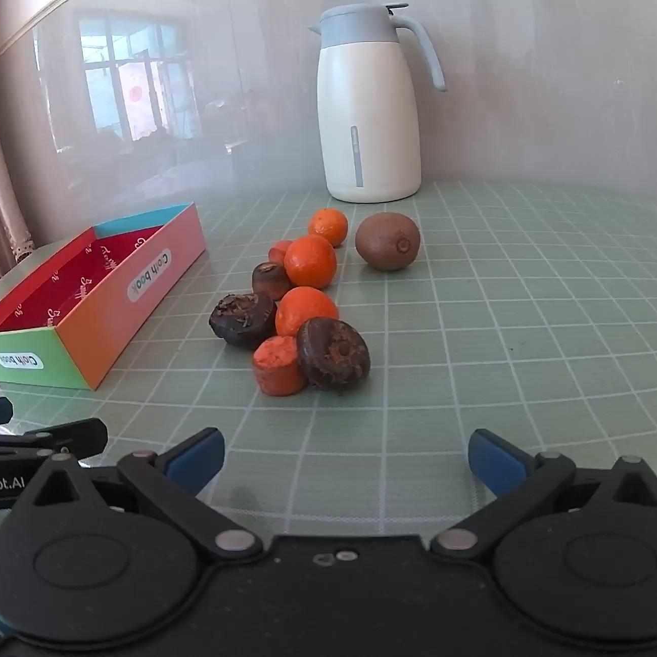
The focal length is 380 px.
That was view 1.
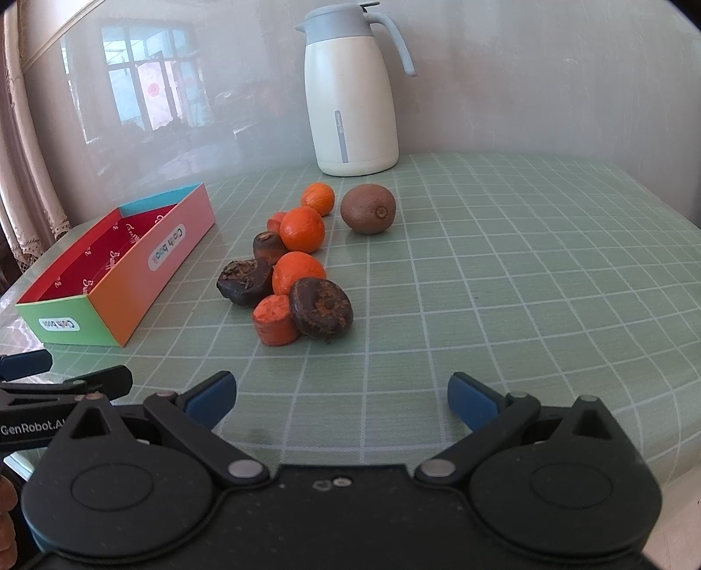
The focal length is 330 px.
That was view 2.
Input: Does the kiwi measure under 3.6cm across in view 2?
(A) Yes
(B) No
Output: B
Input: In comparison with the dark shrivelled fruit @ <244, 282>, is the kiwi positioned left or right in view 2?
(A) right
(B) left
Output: A
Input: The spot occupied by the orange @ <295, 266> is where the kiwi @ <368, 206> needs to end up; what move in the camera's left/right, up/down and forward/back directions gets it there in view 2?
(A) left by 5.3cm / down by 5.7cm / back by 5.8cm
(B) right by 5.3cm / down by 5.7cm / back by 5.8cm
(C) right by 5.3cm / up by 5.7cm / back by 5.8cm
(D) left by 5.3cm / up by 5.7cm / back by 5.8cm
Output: A
